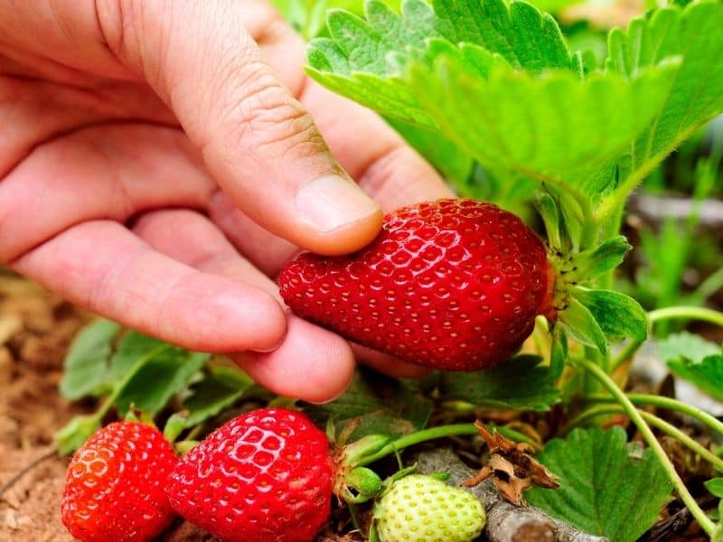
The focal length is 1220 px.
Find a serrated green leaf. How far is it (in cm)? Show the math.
Pixel: (539, 117)
Endpoints: (417, 101), (645, 126)
Span in the image = sqrt((645 - 417)^2 + (126 - 101)^2) = 229 px
Real span: about 3.7 cm
Depth = focal length * real span / span in the image = 1220 * 3.7 / 229 = 19.7 cm
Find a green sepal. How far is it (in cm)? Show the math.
Pixel: (615, 313)
Endpoints: (573, 288), (647, 332)
Span in the image = sqrt((647 - 573)^2 + (332 - 288)^2) = 86 px
Real span: about 1.6 cm
Depth = focal length * real span / span in the image = 1220 * 1.6 / 86 = 22.7 cm
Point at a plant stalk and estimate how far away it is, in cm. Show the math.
Pixel: (438, 434)
Endpoints: (359, 462), (534, 442)
Span in the image = sqrt((534 - 359)^2 + (462 - 442)^2) = 176 px
Real span: about 3.6 cm
Depth = focal length * real span / span in the image = 1220 * 3.6 / 176 = 25.0 cm
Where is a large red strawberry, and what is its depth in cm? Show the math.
Pixel: (430, 286)
Endpoints: (284, 294), (552, 278)
Span in the image = sqrt((552 - 284)^2 + (294 - 278)^2) = 268 px
Real span: about 5.2 cm
Depth = focal length * real span / span in the image = 1220 * 5.2 / 268 = 23.7 cm
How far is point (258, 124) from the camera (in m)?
0.24
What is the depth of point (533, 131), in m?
0.20
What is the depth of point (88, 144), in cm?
32.1
